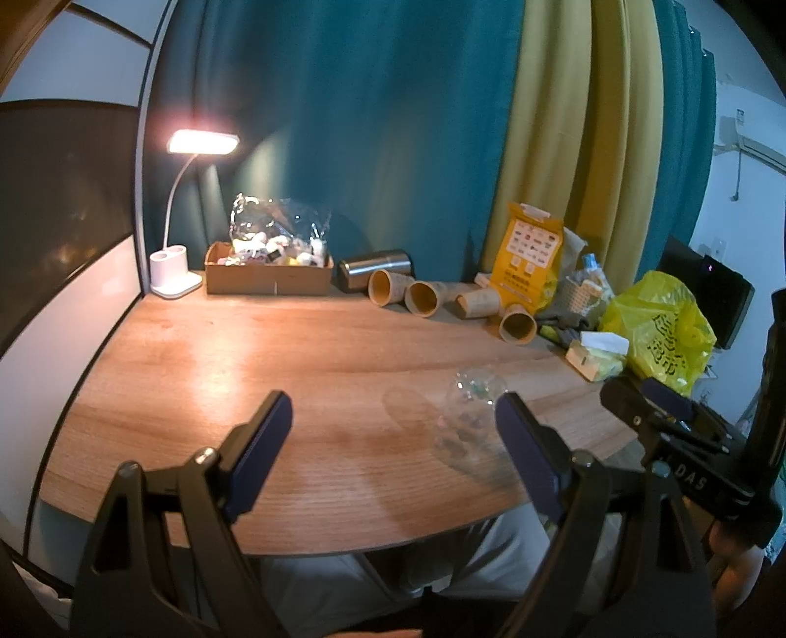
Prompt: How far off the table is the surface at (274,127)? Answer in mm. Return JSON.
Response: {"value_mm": 325}

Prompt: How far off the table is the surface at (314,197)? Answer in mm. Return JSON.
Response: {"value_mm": 178}

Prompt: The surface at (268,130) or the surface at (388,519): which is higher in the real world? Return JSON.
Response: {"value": "surface at (268,130)"}

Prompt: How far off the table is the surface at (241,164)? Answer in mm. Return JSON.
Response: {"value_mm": 245}

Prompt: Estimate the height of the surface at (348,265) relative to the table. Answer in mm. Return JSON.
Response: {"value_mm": 59}

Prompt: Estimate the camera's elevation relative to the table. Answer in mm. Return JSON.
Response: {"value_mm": 274}

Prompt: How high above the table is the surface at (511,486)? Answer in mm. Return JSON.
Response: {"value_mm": 0}

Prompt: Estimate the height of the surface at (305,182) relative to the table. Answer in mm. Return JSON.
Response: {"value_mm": 211}

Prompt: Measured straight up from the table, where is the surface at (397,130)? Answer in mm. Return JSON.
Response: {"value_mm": 356}

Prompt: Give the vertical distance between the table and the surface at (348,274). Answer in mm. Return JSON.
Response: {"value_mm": 44}

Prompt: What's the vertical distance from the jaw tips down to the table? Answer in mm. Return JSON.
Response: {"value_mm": 181}

